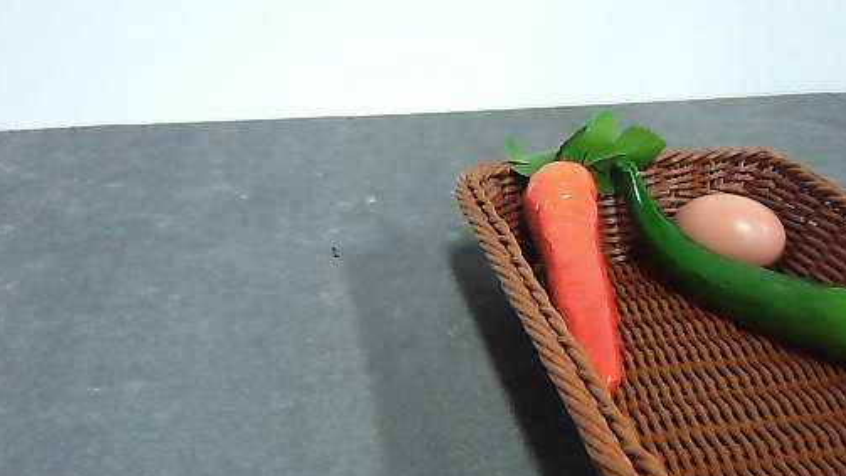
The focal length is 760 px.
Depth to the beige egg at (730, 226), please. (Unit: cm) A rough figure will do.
~41cm

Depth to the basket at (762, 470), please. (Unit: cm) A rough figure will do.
~30cm

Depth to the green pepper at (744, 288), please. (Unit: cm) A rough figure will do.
~37cm

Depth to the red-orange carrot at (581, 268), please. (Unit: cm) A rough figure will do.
~36cm

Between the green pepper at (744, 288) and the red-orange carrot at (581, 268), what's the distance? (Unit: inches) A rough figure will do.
~3in

